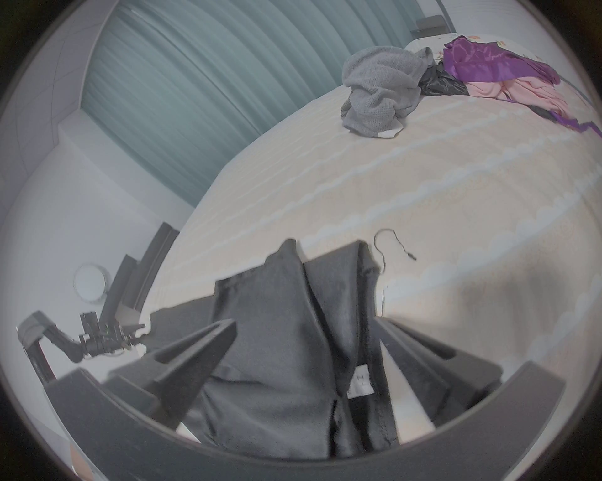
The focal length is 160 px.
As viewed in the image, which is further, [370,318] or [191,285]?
[191,285]

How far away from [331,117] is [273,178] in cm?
25.6

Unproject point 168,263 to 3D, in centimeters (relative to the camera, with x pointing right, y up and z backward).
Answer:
(-62.8, -10.9, -63.3)

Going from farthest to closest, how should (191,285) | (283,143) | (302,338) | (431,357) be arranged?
(283,143)
(191,285)
(302,338)
(431,357)

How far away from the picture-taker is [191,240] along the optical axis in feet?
1.715

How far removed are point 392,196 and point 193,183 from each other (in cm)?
251.0

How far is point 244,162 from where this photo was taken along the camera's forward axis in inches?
28.48

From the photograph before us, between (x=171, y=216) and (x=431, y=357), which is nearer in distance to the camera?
(x=431, y=357)

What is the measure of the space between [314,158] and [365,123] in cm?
11.2

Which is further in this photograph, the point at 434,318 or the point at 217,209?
the point at 217,209

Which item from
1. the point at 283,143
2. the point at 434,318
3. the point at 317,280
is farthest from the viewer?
the point at 283,143

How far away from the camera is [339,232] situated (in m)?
0.162

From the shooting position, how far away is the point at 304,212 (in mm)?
212

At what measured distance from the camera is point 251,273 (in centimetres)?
20.4

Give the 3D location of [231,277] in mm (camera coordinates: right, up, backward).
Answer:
(-100, -54, -223)

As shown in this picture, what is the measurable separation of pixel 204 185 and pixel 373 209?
239.0 centimetres

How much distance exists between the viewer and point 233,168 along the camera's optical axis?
84.0 centimetres

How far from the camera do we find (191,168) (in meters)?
1.726

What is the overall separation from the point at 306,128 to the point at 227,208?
35.0 cm

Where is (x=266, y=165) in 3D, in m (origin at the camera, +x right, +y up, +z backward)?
(-0.101, 0.219, -0.445)

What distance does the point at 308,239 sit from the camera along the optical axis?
0.182m

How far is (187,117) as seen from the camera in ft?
3.899

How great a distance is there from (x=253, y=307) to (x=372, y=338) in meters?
0.125
